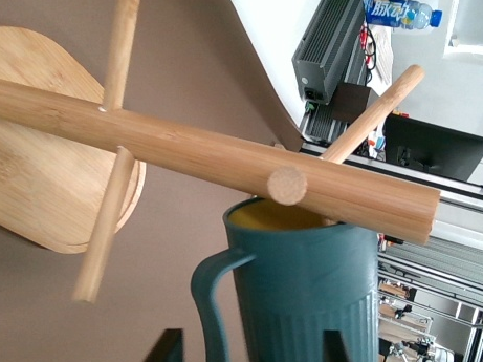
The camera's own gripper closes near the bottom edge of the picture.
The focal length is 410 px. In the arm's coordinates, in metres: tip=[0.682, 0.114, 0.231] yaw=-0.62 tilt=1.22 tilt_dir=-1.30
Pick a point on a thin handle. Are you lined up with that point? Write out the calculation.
Thin handle: pixel (94, 259)
Going straight down, the gripper lands at: (207, 329)
Error right in the image ≈ 0.002 m
Error up in the image ≈ 0.015 m
Image right, in the arm's axes = (cos(yaw), sin(yaw)) = (cos(-0.62), sin(-0.62)) = (0.814, -0.581)
Image up, in the arm's axes = (-sin(yaw), cos(yaw)) = (0.581, 0.814)
Move = error right × image right + error up × image up = 0.002 × (0.814, -0.581) + 0.015 × (0.581, 0.814) = (0.010, 0.011) m
Goal = tip + move = (0.682, 0.114) + (0.010, 0.011) = (0.692, 0.125) m
Distance to move = √(0.010² + 0.011²) = 0.015 m
Lined up (within 0.02 m)? 0.015 < 0.02, so yes
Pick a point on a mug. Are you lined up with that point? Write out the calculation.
Mug: pixel (304, 274)
Going straight down, the gripper lands at: (207, 329)
Error right in the image ≈ 0.037 m
Error up in the image ≈ 0.009 m
Image right, in the arm's axes = (cos(yaw), sin(yaw)) = (cos(-0.62), sin(-0.62)) = (0.814, -0.581)
Image up, in the arm's axes = (-sin(yaw), cos(yaw)) = (0.581, 0.814)
Move = error right × image right + error up × image up = 0.037 × (0.814, -0.581) + 0.009 × (0.581, 0.814) = (0.035, -0.014) m
Goal = tip + move = (0.682, 0.114) + (0.035, -0.014) = (0.717, 0.100) m
Distance to move = √(0.035² + (-0.014)²) = 0.038 m
Lined up (within 0.02 m)? 0.038 ≥ 0.02, so no
